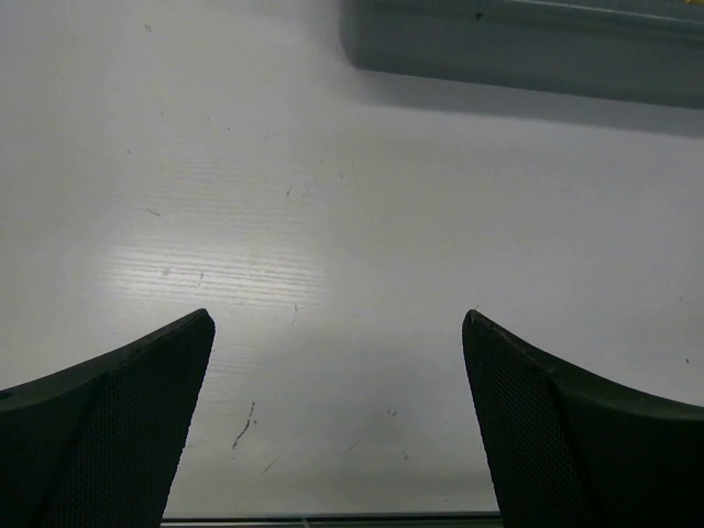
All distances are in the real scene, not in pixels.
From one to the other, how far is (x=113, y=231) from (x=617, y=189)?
18.34 inches

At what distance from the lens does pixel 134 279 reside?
1.165 ft

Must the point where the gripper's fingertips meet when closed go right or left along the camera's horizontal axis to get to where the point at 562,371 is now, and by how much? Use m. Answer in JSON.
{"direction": "right", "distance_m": 0.051}

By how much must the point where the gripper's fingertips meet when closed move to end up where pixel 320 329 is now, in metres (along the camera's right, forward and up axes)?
(-0.021, 0.220, -0.036)

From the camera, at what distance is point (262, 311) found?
0.365 meters

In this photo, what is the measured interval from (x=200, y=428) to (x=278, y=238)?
0.554 ft

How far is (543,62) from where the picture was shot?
35.5 cm

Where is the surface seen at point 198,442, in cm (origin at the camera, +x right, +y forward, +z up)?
(-12.4, 34.7, -14.1)

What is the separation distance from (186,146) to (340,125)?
0.447ft

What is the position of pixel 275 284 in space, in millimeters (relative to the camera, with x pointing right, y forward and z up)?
(-65, 369, -14)

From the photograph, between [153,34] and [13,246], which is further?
[153,34]

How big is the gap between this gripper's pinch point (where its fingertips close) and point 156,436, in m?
0.065

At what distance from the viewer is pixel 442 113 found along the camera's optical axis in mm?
405

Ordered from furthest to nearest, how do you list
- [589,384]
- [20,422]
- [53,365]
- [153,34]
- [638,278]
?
1. [638,278]
2. [153,34]
3. [53,365]
4. [589,384]
5. [20,422]

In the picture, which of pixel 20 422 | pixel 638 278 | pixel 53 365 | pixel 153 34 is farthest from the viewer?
pixel 638 278

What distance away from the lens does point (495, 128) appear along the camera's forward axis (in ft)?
1.347

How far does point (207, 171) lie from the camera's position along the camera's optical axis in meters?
0.372

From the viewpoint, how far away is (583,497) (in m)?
0.072

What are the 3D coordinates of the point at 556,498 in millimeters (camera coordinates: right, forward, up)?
(38, 81, -43)

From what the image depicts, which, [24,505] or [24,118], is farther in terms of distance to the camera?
[24,118]

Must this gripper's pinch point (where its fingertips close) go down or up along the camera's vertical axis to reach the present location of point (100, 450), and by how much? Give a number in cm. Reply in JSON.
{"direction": "down", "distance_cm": 1.9}

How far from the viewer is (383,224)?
15.21 inches

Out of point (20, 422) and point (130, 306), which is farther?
point (130, 306)

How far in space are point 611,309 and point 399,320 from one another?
8.07 inches

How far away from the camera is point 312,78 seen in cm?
39.3

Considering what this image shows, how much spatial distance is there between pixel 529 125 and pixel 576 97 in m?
0.060

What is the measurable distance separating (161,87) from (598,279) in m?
0.437
